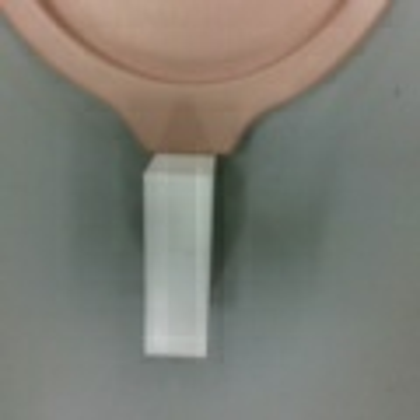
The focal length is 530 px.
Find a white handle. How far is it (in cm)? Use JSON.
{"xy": [180, 187], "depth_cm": 14.6}
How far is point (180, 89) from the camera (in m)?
0.16
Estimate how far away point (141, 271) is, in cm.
19.9
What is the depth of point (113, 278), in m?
0.20
